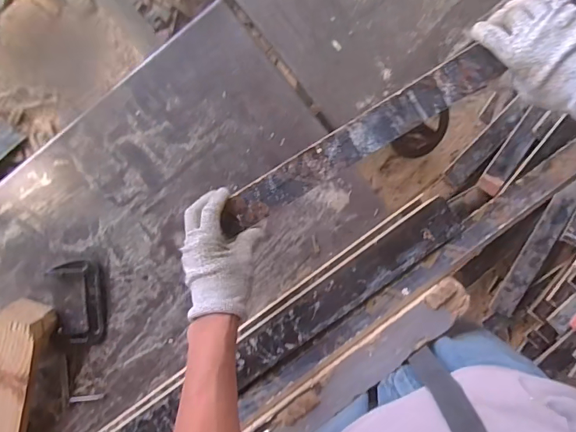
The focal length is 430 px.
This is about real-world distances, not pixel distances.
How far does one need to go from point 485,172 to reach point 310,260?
0.924 metres

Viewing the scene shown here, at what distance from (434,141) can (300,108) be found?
12.11 inches

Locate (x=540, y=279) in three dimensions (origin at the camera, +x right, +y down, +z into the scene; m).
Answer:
(0.819, 0.207, 1.419)

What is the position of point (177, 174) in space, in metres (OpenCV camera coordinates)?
(-0.168, -0.063, 0.645)

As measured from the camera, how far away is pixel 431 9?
2.076ft

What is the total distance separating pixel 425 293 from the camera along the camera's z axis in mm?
607

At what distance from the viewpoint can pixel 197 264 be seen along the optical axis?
49.0cm

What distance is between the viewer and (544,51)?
0.439 m

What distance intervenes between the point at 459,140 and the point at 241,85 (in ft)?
3.317

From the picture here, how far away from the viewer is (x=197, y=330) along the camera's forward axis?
18.47 inches

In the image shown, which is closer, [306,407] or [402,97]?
[402,97]

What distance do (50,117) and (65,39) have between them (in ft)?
0.425

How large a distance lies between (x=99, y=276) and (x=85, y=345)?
111 millimetres

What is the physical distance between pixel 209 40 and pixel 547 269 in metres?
1.306

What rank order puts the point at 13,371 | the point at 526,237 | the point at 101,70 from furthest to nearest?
1. the point at 526,237
2. the point at 101,70
3. the point at 13,371

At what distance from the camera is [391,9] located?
63.2 centimetres

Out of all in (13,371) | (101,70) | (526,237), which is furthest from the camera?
(526,237)

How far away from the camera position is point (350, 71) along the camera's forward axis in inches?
25.16

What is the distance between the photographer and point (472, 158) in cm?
136.5

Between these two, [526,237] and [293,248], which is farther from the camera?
[526,237]

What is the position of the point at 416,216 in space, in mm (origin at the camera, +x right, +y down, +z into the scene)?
(185, 1, 626)

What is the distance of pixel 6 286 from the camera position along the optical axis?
0.656 meters
